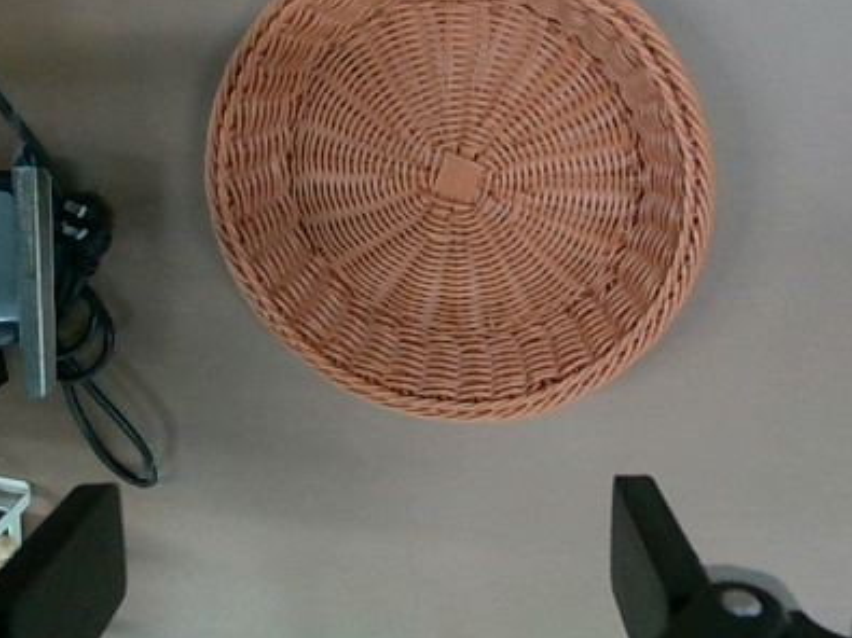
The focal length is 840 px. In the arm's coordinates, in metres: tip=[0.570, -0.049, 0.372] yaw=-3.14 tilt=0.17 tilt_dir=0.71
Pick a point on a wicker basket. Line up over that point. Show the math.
Wicker basket: at (462, 173)
Where the gripper would land: (533, 133)
Error right in the image ≈ -0.043 m
Error up in the image ≈ -0.026 m
Image right, in the arm's axes = (cos(yaw), sin(yaw)) = (cos(-3.14), sin(-3.14)) = (-1.000, -0.002)
Image up, in the arm's axes = (-sin(yaw), cos(yaw)) = (0.002, -1.000)
Move = error right * image right + error up * image up = -0.043 * (-1.000, -0.002) + (-0.026) * (0.002, -1.000) = (0.043, 0.026) m
New position = tip + move = (0.570, -0.049) + (0.043, 0.026) = (0.613, -0.023) m
Length of the move = sqrt(0.043^2 + 0.026^2) = 0.050 m
Lined up already (within 0.02 m)? 0.050 >= 0.02, so no
